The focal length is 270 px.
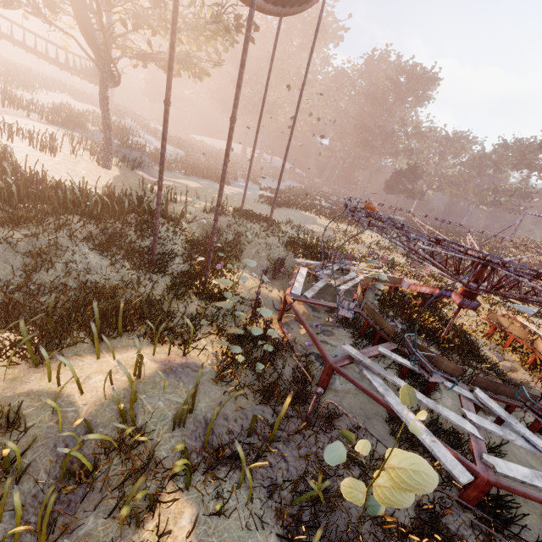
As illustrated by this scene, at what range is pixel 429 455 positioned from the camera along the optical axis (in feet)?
19.4

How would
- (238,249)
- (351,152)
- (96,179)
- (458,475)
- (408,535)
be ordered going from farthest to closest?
(351,152) > (96,179) > (238,249) > (458,475) > (408,535)

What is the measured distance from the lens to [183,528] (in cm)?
375

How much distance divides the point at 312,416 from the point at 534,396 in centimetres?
562

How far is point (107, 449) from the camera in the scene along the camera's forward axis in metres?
4.25

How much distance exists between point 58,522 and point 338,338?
24.3 feet

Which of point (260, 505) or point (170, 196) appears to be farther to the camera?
point (170, 196)

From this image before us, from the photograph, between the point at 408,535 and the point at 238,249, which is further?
the point at 238,249

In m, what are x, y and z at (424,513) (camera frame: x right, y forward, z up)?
(2.60, 4.59, -4.11)

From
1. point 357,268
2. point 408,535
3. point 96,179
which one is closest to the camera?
point 408,535

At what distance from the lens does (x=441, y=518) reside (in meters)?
4.36

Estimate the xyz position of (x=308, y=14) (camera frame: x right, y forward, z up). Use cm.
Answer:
(748, 5381, 5087)

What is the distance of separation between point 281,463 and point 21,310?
7.09 metres

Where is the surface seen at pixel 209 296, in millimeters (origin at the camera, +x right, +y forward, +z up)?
(-2142, 9453, -901)

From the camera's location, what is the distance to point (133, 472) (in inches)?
158

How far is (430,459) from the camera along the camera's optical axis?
5.82 meters

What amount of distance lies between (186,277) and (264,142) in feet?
219

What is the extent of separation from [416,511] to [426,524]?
8.5 inches

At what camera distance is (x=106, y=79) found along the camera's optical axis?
1769cm

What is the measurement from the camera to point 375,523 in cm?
429

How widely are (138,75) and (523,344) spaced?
95658 mm

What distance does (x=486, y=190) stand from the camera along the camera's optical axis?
51406mm

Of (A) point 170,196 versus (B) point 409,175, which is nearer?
(A) point 170,196
